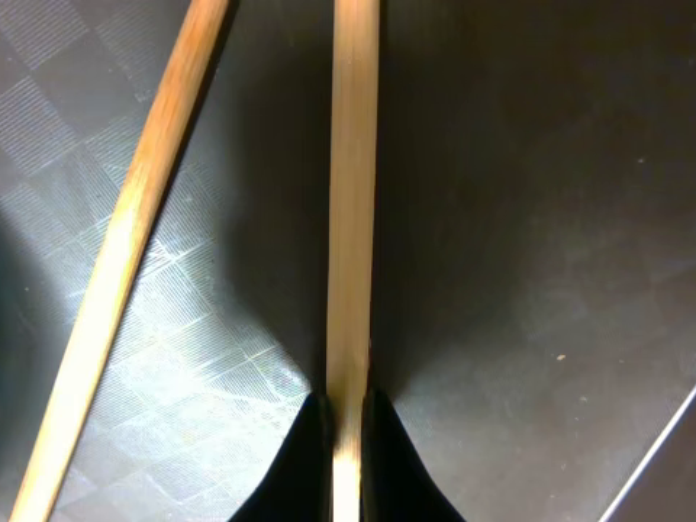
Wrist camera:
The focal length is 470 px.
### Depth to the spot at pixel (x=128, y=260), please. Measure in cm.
about 8.6 cm

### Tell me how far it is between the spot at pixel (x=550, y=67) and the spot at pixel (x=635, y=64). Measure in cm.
about 1.4 cm

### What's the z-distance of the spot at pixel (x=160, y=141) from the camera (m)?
about 0.078 m

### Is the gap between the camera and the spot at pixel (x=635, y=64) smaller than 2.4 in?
no

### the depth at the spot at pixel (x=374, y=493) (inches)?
about 2.7 in

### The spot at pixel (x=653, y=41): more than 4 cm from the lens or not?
yes

